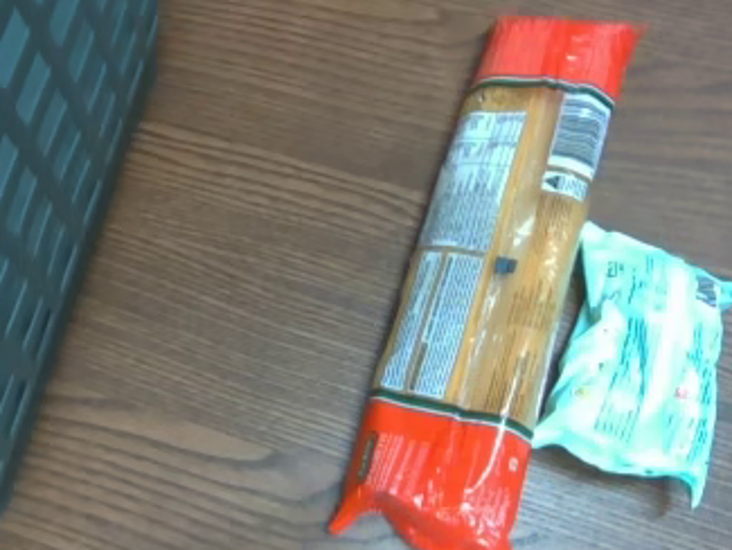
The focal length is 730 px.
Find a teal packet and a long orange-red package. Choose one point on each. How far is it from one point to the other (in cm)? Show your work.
Teal packet: at (629, 415), depth: about 33.4 cm
Long orange-red package: at (449, 420), depth: about 33.2 cm
Offset across the image: about 8.3 cm
Depth offset = 33.4 - 33.2 = 0.2 cm
Distance = sqrt(offset across the image^2 + depth offset^2) = sqrt(8.3^2 + 0.2^2) = 8.3 cm
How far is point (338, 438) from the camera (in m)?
0.37
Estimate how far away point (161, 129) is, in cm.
42.6
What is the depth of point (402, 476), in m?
0.33
